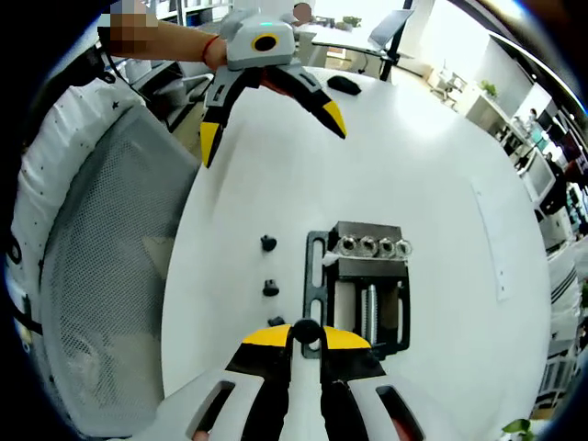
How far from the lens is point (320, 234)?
24.1cm

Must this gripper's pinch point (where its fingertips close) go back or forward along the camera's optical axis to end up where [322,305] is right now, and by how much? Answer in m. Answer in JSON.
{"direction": "forward", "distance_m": 0.085}

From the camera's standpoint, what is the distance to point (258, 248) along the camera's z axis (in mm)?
234

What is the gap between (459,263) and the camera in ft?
0.817

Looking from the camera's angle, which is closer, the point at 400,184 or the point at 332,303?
the point at 332,303

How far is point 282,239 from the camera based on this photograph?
0.789ft

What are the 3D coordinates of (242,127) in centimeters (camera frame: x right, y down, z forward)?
(-11.7, -20.8, 31.9)

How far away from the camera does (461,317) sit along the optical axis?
21.4cm

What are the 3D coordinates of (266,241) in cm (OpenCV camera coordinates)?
(-4.2, 0.6, 22.4)

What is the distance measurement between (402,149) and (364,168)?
12.7 centimetres

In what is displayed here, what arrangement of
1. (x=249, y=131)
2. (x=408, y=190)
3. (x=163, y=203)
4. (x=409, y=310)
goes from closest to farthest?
(x=409, y=310), (x=163, y=203), (x=408, y=190), (x=249, y=131)

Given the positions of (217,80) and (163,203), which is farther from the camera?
(163,203)

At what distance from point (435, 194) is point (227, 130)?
0.410 m

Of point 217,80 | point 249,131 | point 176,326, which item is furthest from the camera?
point 249,131

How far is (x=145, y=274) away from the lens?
7.93 inches

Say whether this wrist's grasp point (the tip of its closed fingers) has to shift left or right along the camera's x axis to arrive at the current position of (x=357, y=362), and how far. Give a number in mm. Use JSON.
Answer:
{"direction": "right", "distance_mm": 18}

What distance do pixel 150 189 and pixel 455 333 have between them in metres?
0.504

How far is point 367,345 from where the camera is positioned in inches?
3.07

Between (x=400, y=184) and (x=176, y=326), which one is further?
(x=400, y=184)

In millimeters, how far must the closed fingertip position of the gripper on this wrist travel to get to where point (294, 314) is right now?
87

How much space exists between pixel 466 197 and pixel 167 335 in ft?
1.905

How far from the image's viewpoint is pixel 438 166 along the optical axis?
0.332 meters

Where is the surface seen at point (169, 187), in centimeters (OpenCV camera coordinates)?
(-20.6, -7.4, 24.3)

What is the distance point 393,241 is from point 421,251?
0.302 ft

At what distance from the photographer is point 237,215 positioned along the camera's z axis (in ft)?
0.814

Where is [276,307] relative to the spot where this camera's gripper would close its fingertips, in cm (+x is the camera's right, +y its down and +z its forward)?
(-3.5, 1.9, 8.4)

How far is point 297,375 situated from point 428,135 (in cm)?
56.4
